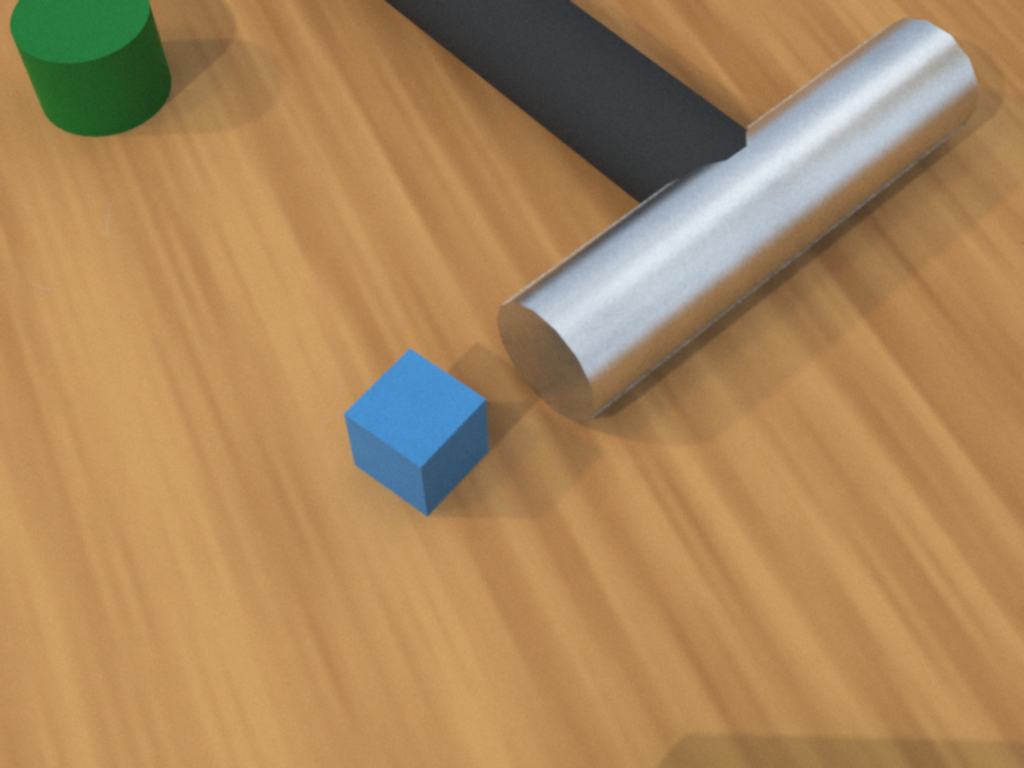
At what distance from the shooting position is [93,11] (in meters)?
0.30

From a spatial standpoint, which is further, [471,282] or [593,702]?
[471,282]

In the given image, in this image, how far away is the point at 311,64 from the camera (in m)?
0.32

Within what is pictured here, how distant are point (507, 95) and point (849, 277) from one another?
3.25 inches

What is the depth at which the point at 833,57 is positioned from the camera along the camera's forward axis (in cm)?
32.0

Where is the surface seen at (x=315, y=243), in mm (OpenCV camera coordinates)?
(-41, -29, 292)

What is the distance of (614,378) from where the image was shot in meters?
0.25

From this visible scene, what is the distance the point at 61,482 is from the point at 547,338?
9.5 centimetres

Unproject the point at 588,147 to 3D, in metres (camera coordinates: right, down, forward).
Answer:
(0.016, -0.049, 0.287)

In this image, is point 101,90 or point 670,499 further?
point 101,90

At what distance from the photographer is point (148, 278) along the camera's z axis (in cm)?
28.7

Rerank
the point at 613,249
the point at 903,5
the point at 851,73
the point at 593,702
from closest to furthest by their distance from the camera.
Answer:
1. the point at 593,702
2. the point at 613,249
3. the point at 851,73
4. the point at 903,5

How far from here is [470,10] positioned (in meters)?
0.30

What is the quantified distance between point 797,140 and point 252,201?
11.4 centimetres

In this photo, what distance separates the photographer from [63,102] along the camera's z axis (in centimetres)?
30.1

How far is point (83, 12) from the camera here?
11.79 inches

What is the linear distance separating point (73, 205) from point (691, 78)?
0.14 m
